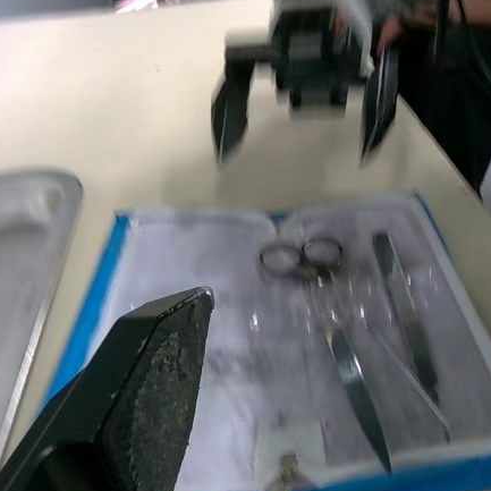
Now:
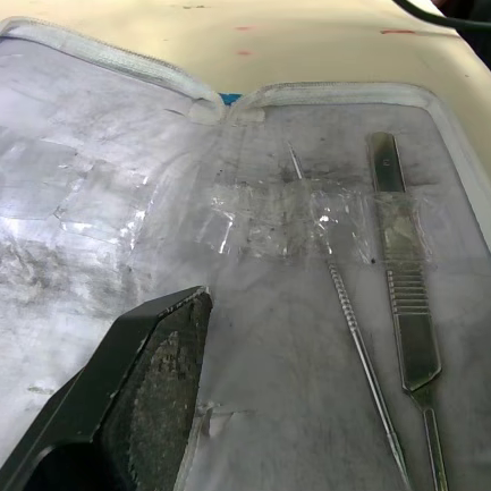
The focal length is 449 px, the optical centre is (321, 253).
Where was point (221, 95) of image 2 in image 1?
[273, 219]
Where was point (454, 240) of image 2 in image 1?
[437, 302]
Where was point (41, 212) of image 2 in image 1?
hidden
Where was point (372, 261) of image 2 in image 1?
[392, 324]
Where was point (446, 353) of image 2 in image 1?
[441, 371]
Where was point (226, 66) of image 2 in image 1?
[262, 188]
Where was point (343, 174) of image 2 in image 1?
[363, 267]
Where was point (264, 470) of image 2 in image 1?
[361, 443]
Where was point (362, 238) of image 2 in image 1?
[384, 310]
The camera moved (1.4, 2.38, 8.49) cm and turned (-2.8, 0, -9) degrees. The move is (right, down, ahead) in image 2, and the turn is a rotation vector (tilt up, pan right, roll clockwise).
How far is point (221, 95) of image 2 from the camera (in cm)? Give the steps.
Match in image 1: (273, 219)
Lens distortion: small
Corrected for the turn = (273, 219) rotated by (2.8, 0, 9) degrees = (280, 190)
Parallax in y = 190 - 95 = 95 px
Pixels from centre = 190 - 253 = -63 px
Depth = (focal length × move down - pixels from centre × move ahead) / parallax = (449 × 2.38 - (-63) × 8.49) / 95 = (1068.62 - (-534.87)) / 95 = 1603.49 / 95 = 16.9 cm
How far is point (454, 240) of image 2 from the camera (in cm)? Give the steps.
Match in image 1: (437, 302)
Lens distortion: small
Corrected for the turn = (437, 302) rotated by (2.8, 0, 9) degrees = (429, 297)
Parallax in y = 297 - 240 = 57 px
Pixels from centre = 297 - 253 = 44 px
Depth = (focal length × move down - pixels from centre × move ahead) / parallax = (449 × 2.38 - 44 × 8.49) / 57 = (1068.62 - 373.56) / 57 = 695.06 / 57 = 12.2 cm
